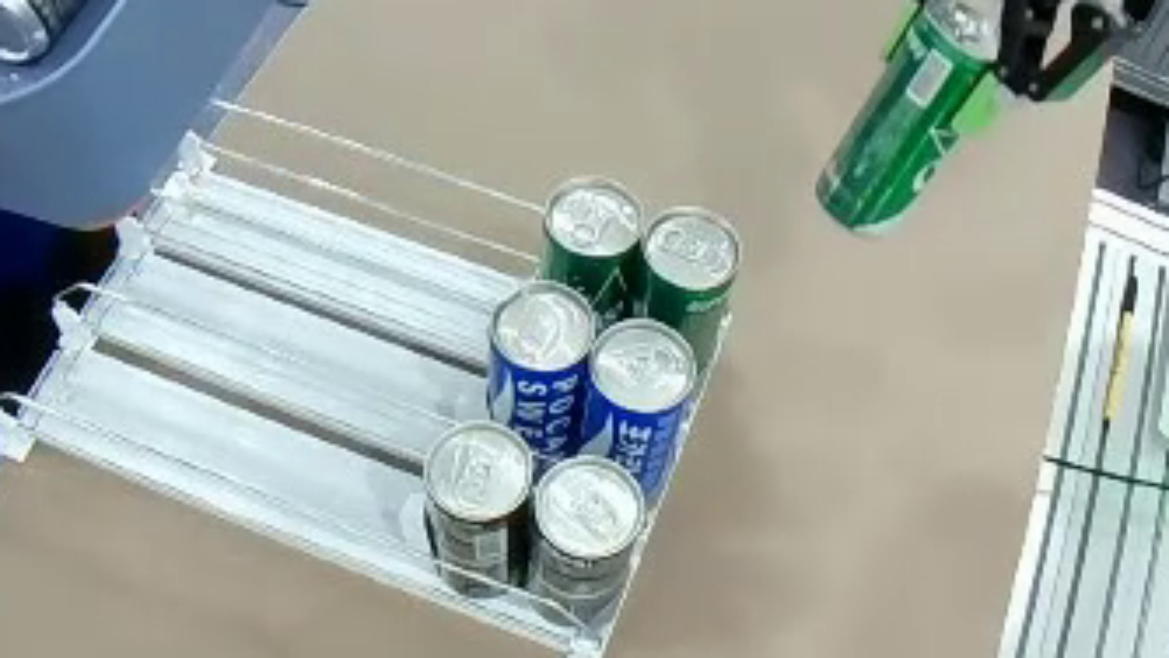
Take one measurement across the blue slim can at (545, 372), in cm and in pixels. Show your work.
Physical span: about 4.6 cm
Endpoints: (492, 365), (586, 378)
Span in pixels = sqrt((586 - 492)^2 + (378 - 365)^2) = 95 px
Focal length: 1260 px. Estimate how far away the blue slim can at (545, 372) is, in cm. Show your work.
Depth = focal length * physical span / span in pixels = 1260 * 4.6 / 95 = 61.0 cm
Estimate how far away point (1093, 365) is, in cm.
97.0
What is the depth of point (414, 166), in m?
0.809
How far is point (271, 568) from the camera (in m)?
0.688
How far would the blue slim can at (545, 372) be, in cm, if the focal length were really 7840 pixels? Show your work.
Depth = focal length * physical span / span in pixels = 7840 * 4.6 / 95 = 379.6 cm
